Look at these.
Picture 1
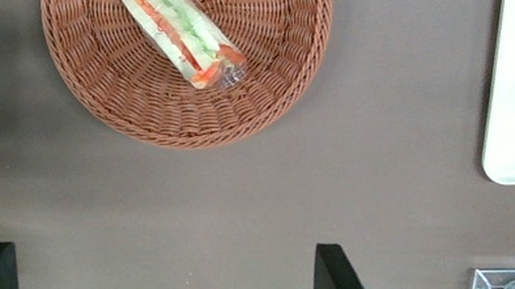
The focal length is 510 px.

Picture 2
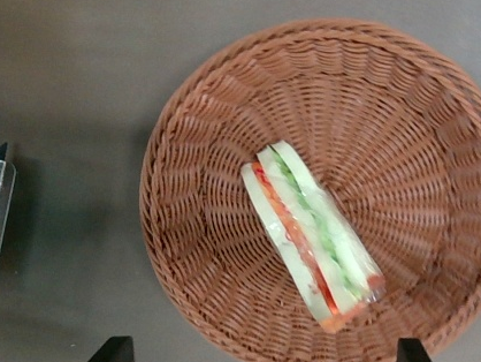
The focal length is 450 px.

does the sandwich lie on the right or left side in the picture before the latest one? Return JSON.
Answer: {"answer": "left"}
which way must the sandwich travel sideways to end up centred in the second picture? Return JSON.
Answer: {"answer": "left"}
